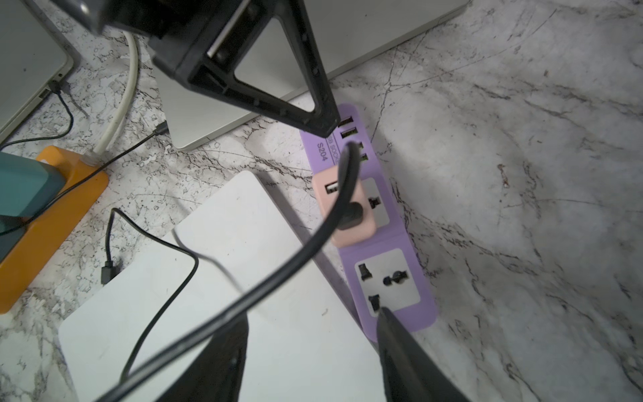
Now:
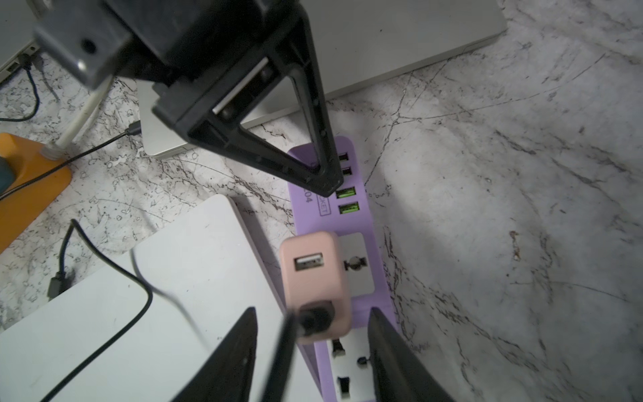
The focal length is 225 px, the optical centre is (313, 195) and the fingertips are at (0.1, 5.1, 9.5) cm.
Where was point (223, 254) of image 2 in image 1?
[255, 219]
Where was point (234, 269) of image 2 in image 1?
[266, 230]
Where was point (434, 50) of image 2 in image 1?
[412, 24]
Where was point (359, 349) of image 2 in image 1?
[383, 271]
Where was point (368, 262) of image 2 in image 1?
[381, 200]
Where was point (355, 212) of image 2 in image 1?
[364, 161]
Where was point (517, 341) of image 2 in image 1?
[516, 253]
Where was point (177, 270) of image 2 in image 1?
[216, 238]
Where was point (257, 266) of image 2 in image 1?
[286, 225]
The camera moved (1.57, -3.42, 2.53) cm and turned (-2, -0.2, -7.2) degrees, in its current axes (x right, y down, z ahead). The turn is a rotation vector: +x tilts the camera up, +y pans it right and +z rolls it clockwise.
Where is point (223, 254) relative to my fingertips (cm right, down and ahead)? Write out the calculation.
Same point in image 1: (255, 219)
Lens distortion: small
With the camera's turn undone = (255, 219) rotated by (2, 0.2, 7.2) degrees = (254, 204)
Shift in y = 204 − 254 = -50 px
Pixels from centre = 204 − 195 = 9 px
Depth = (focal length × move down − pixels from centre × move ahead) / shift = (225 × (-3.42) − 9 × 2.53) / (-50) = (-769.5 − 22.77) / (-50) = -792.27 / (-50) = 15.8 cm
Right of the camera ≈ -6.3 cm
Down from the camera ≈ 3.9 cm
Offset = (right, down, depth) − fingertips = (-6.3, 3.9, 15.8) − (0.1, 5.1, 9.5) = (-6.4, -1.2, 6.3) cm
If I closed now, would that point be between the fingertips? no
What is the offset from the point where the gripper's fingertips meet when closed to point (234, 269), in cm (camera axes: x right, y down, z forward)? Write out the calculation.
Same point in image 1: (266, 230)
Lens distortion: small
With the camera's turn undone = (266, 230) rotated by (2, 0.2, 7.2) degrees = (264, 216)
Shift in y = 216 − 269 = -53 px
Pixels from centre = 216 − 195 = 21 px
Depth = (focal length × move down − pixels from centre × move ahead) / shift = (225 × (-3.42) − 21 × 2.53) / (-53) = (-769.5 − 53.13) / (-53) = -822.63 / (-53) = 15.5 cm
Right of the camera ≈ -5.4 cm
Down from the camera ≈ 4.7 cm
Offset = (right, down, depth) − fingertips = (-5.4, 4.7, 15.5) − (0.1, 5.1, 9.5) = (-5.5, -0.4, 6.0) cm
If I closed now, would that point be between the fingertips? no
